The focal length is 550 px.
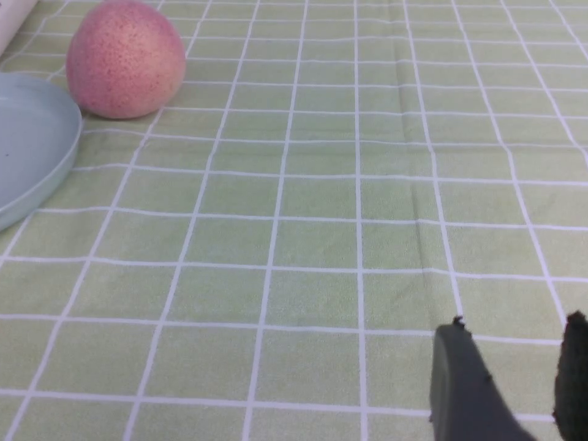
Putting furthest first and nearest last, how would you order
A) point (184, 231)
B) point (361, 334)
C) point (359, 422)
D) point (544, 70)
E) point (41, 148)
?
point (544, 70) → point (41, 148) → point (184, 231) → point (361, 334) → point (359, 422)

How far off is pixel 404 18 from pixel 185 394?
1.362 feet

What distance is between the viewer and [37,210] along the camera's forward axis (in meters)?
0.337

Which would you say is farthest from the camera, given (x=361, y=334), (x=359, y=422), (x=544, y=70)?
(x=544, y=70)

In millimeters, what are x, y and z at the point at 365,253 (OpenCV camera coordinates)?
(39, 18, 300)

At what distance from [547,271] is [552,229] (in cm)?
3.3

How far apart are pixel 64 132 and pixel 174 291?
0.164 m

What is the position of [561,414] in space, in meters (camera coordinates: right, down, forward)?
(0.053, 0.038, 0.108)

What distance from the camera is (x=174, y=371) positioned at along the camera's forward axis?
0.250 meters

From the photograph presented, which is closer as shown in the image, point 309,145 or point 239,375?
point 239,375

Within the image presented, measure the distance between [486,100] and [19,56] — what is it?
394 millimetres

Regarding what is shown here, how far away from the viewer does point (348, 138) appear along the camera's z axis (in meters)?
0.382

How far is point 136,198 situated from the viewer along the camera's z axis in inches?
13.47

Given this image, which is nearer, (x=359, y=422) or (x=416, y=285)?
(x=359, y=422)

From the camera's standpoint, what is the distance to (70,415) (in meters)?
0.236

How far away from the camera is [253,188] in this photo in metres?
0.346

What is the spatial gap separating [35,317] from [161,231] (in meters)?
0.079

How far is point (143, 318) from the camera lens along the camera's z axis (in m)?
0.273

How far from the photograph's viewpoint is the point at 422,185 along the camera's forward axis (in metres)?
0.342

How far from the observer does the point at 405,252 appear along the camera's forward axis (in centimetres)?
30.0

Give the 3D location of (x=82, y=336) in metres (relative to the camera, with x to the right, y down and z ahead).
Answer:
(-0.101, 0.055, 0.266)

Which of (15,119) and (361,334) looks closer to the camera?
(361,334)

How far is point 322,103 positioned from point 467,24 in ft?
0.614
